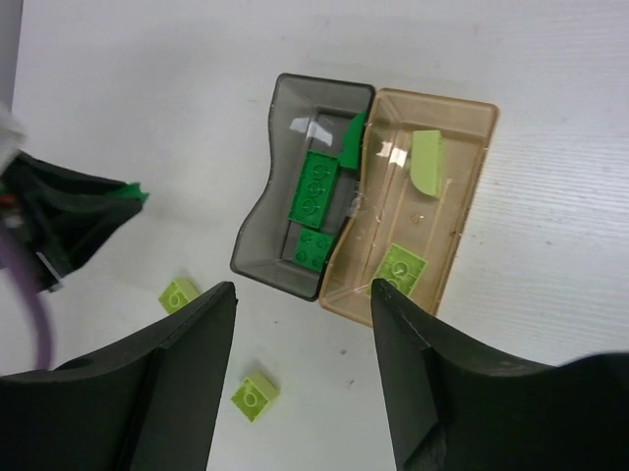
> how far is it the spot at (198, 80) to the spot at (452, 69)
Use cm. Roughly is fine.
They're about 26 cm apart.
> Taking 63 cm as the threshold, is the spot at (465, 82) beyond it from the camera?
no
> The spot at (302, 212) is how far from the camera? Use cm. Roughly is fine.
Looks like 35 cm.
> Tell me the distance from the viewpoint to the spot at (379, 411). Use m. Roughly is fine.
0.33 m or so.
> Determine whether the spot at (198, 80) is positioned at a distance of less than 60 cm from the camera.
yes
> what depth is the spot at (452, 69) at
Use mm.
That's 307 mm.
